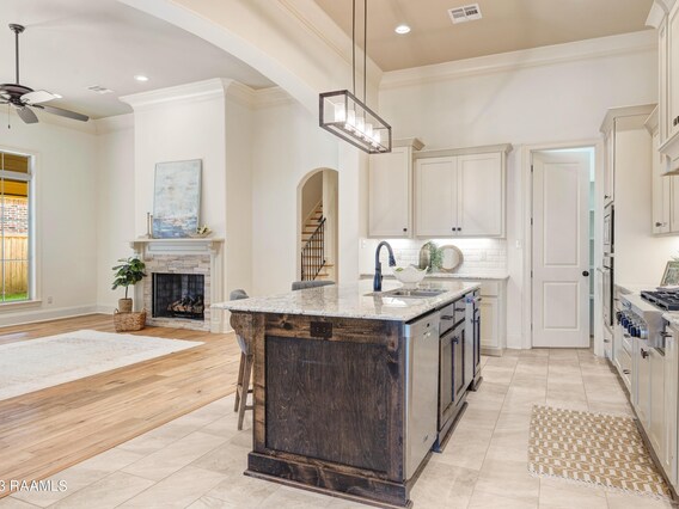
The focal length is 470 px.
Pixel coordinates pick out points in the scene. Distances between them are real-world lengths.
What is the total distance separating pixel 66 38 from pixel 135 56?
755mm

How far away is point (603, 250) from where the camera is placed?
17.1 ft

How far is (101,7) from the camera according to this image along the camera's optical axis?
465 centimetres

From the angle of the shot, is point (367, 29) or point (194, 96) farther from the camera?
point (194, 96)

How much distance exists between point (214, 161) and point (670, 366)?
617 cm

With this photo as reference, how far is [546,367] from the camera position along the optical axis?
15.9 feet

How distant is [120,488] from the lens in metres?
2.47

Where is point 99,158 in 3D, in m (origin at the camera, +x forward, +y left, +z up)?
(9.03, 4.61, 1.85)

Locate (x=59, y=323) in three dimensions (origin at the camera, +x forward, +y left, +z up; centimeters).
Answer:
(782, 467, -115)

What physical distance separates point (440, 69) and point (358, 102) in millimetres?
3284

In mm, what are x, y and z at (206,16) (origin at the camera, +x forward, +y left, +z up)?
(3657, 1042, 1866)

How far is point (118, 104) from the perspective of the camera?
26.1 feet

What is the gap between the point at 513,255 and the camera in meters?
5.78

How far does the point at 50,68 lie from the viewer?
628 centimetres

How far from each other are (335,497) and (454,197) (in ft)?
13.7

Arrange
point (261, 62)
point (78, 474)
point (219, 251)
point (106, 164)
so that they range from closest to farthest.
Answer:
point (78, 474) < point (261, 62) < point (219, 251) < point (106, 164)

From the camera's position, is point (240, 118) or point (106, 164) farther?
point (106, 164)

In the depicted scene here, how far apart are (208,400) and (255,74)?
15.0 feet

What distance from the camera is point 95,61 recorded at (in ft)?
19.9

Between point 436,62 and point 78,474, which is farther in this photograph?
point 436,62

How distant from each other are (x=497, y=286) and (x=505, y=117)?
7.07 ft

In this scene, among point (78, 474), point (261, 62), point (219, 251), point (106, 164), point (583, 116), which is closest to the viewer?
point (78, 474)

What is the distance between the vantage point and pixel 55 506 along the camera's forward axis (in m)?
2.31
